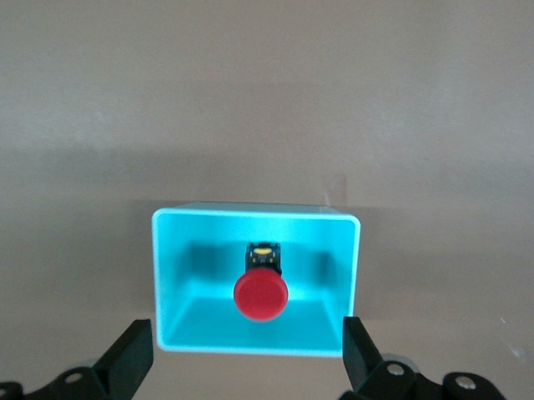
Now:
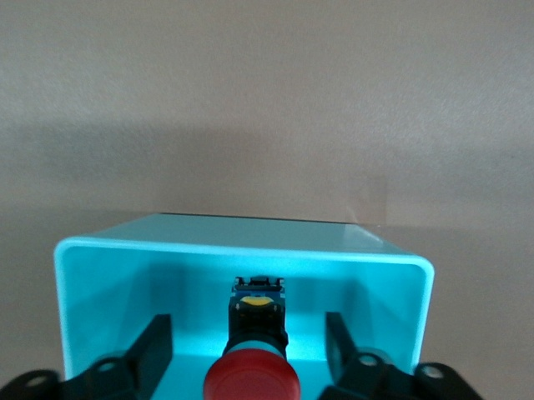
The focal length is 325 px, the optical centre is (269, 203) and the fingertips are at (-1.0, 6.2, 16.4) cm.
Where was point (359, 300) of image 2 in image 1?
[329, 263]
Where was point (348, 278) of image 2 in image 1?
[322, 251]
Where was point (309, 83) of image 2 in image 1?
[293, 117]
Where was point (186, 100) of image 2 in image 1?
[215, 129]
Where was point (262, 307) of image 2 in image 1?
[266, 254]
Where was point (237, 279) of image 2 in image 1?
[249, 244]
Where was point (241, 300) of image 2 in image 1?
[253, 251]
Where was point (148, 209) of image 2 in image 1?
[191, 199]
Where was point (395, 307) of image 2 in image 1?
[342, 259]
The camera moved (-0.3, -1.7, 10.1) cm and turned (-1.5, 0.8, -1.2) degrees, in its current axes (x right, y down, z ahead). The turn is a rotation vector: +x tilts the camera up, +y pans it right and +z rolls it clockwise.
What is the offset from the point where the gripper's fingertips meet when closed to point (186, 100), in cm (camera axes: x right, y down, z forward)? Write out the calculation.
Match in image 1: (215, 129)
Lens distortion: small
With the camera's turn undone = (215, 129) rotated by (1.5, -0.8, 1.2) degrees = (212, 119)
Disparity in x = 212 - 186 = 26 px
Pixels from centre = 212 - 269 = -57 px
Depth = (focal length · move right - pixels from centre · move ahead) / disparity = (325 · (-0.3) - (-57) · 10.1) / 26 = (-97.5 - (-575.7)) / 26 = 478.2 / 26 = 18.4 cm
Right of the camera = (x - centre x) · depth / focal length = (186 - 269) · 18.4 / 325 = -4.7 cm
Down from the camera = (y - centre y) · depth / focal length = (100 - 203) · 18.4 / 325 = -5.8 cm
From the fingertips = (right, down, depth) - fingertips = (-4.7, -5.8, 18.4) - (-1.0, 6.2, 16.4) = (-3.7, -12.0, 2.0) cm
Between the fingers? no
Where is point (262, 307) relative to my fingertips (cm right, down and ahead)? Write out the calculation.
Match in image 1: (266, 254)
Lens distortion: small
With the camera's turn undone = (266, 254) rotated by (1.5, -0.8, 1.2) degrees = (261, 245)
Disparity in y = 245 - 307 = -62 px
Pixels from centre = 245 - 203 = 42 px
Depth = (focal length · move down - pixels from centre · move ahead) / disparity = (325 · (-1.7) - 42 · 10.1) / (-62) = (-552.5 - 424.2) / (-62) = -976.7 / (-62) = 15.8 cm
Right of the camera = (x - centre x) · depth / focal length = (262 - 269) · 15.8 / 325 = -0.3 cm
Down from the camera = (y - centre y) · depth / focal length = (307 - 203) · 15.8 / 325 = 5.1 cm
From the fingertips = (right, down, depth) - fingertips = (-0.3, 5.1, 15.8) - (-1.0, 6.2, 16.4) = (0.7, -1.1, -0.6) cm
Between the fingers? maybe
